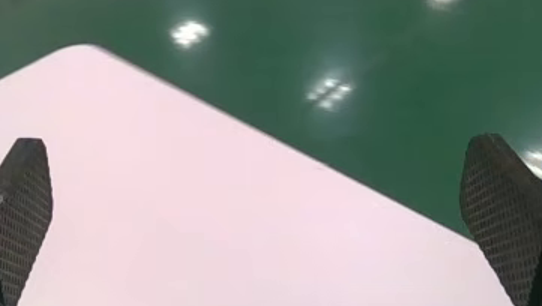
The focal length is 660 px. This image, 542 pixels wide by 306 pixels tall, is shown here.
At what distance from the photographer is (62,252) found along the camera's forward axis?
651mm

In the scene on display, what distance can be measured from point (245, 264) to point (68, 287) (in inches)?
6.71

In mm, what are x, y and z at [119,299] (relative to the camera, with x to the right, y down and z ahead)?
(-141, 135, 602)

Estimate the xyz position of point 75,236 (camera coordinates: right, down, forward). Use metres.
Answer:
(-0.202, 0.086, 0.666)

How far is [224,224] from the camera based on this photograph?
25.77 inches

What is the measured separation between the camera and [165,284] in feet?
2.00

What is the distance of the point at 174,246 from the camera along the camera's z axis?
0.64 metres

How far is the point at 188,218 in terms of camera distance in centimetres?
66.8

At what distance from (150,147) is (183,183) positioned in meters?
0.08

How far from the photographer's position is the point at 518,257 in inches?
4.99

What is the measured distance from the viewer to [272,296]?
0.58m

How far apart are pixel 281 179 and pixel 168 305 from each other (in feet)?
0.59

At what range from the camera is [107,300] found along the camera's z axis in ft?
1.97

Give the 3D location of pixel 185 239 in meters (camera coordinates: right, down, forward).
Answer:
(-0.086, 0.085, 0.647)

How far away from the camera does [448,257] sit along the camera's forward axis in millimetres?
595
